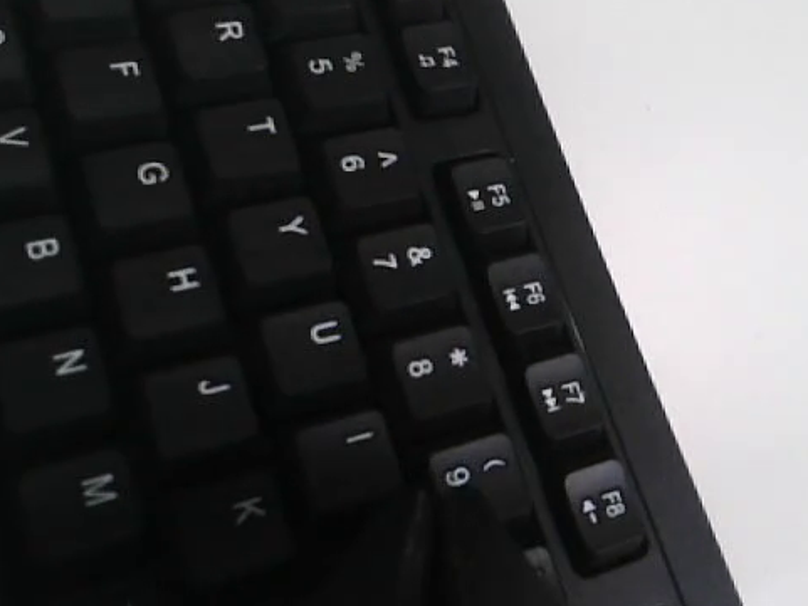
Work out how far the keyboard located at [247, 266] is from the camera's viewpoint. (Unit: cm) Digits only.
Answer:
13.4
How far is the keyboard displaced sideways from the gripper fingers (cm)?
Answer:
left: 3.0
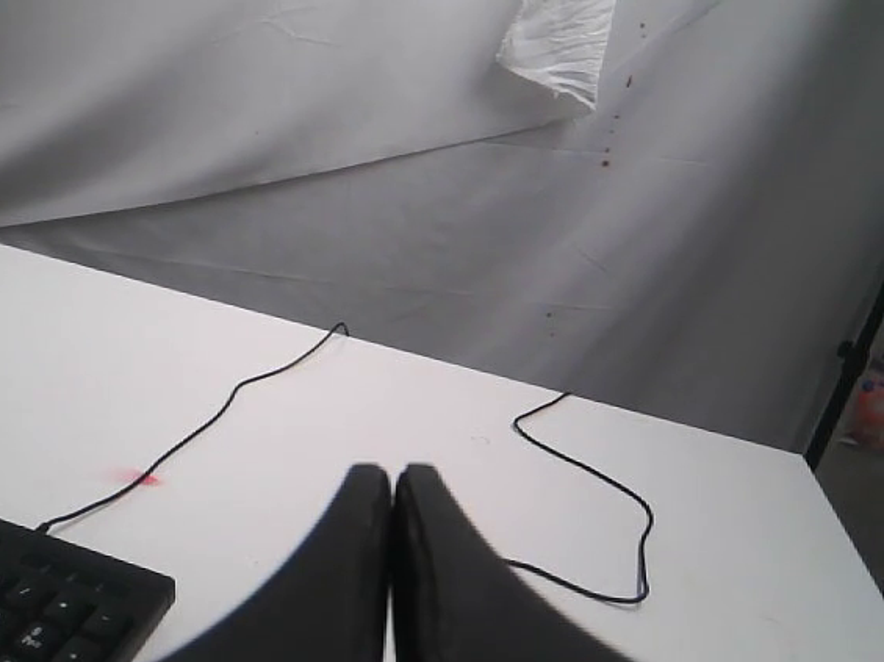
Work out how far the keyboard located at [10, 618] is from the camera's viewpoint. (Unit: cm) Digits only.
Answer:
32.7
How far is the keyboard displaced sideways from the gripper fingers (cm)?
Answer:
left: 15.6
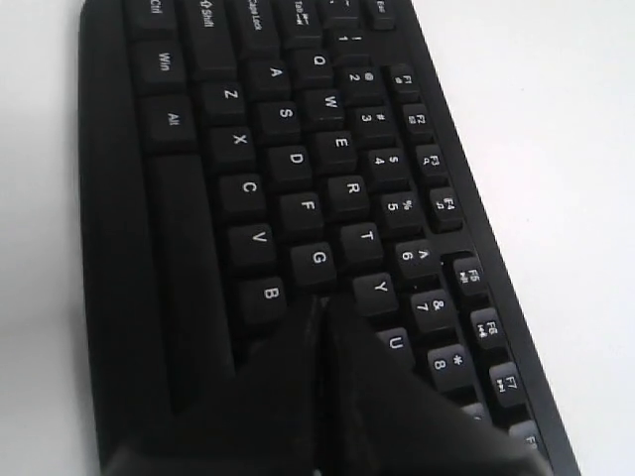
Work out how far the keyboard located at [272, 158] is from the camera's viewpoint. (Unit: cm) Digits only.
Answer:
17.6
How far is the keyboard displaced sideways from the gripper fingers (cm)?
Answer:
left: 1.7
